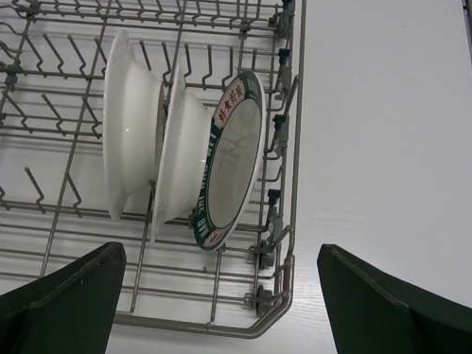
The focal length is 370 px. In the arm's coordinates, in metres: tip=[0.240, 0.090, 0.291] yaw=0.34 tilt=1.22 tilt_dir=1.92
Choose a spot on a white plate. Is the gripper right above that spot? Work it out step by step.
White plate: pixel (132, 129)
Going straight down, the gripper lands at: (228, 308)
Error right in the picture ≈ -0.075 m
Error up in the picture ≈ 0.130 m
Picture right, in the arm's axes = (cos(yaw), sin(yaw)) = (cos(0.34), sin(0.34)) = (0.943, 0.333)
Picture up, in the arm's axes = (-sin(yaw), cos(yaw)) = (-0.333, 0.943)
Move = error right × picture right + error up × picture up = -0.075 × (0.943, 0.333) + 0.130 × (-0.333, 0.943) = (-0.114, 0.098) m
New position = tip + move = (0.240, 0.090) + (-0.114, 0.098) = (0.126, 0.188) m
Distance to move = √((-0.114)² + 0.098²) = 0.150 m
Lined up (within 0.02 m)? 0.150 ≥ 0.02, so no
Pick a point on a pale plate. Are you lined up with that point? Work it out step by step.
Pale plate: pixel (235, 152)
Going straight down, the gripper lands at: (228, 308)
Error right in the picture ≈ 0.010 m
Error up in the picture ≈ 0.146 m
Picture right, in the arm's axes = (cos(yaw), sin(yaw)) = (cos(0.34), sin(0.34)) = (0.943, 0.333)
Picture up, in the arm's axes = (-sin(yaw), cos(yaw)) = (-0.333, 0.943)
Move = error right × picture right + error up × picture up = 0.010 × (0.943, 0.333) + 0.146 × (-0.333, 0.943) = (-0.039, 0.141) m
New position = tip + move = (0.240, 0.090) + (-0.039, 0.141) = (0.201, 0.231) m
Distance to move = √((-0.039)² + 0.141²) = 0.146 m
Lined up (within 0.02 m)? 0.146 ≥ 0.02, so no
